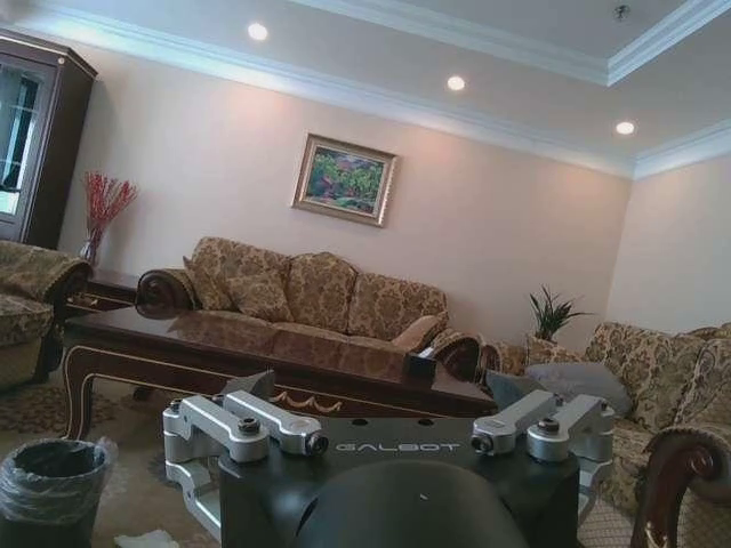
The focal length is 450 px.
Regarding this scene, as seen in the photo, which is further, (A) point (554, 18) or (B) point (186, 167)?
(B) point (186, 167)

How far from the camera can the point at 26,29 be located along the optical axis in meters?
3.58

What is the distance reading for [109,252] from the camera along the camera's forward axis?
3665 mm

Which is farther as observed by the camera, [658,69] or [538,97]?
[538,97]

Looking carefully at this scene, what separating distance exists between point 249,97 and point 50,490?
337.1cm

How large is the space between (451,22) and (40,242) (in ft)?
10.91

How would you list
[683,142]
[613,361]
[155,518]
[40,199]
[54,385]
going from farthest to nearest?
[683,142], [40,199], [613,361], [54,385], [155,518]

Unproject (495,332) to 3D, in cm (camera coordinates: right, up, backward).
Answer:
(118.1, -48.9, -390.4)

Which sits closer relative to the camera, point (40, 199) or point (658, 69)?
point (658, 69)

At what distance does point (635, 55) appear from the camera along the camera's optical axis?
2721 millimetres

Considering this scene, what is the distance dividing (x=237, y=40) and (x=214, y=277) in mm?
1889

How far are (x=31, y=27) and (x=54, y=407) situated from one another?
3271 mm

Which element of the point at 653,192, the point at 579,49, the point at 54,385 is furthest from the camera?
the point at 653,192

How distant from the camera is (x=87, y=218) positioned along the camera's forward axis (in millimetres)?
3646

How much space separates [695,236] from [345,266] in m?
2.61

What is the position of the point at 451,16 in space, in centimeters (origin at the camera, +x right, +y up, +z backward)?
(58.3, 165.5, -281.9)

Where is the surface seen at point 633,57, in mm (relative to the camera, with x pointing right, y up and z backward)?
(1693, 1359, -2743)

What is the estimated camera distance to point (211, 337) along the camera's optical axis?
186.0cm

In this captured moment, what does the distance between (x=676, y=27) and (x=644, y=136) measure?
137.2 centimetres

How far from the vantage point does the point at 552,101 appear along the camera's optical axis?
11.099 ft

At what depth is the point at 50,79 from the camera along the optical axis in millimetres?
3204

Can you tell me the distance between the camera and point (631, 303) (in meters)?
3.75

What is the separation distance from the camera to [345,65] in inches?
139.81
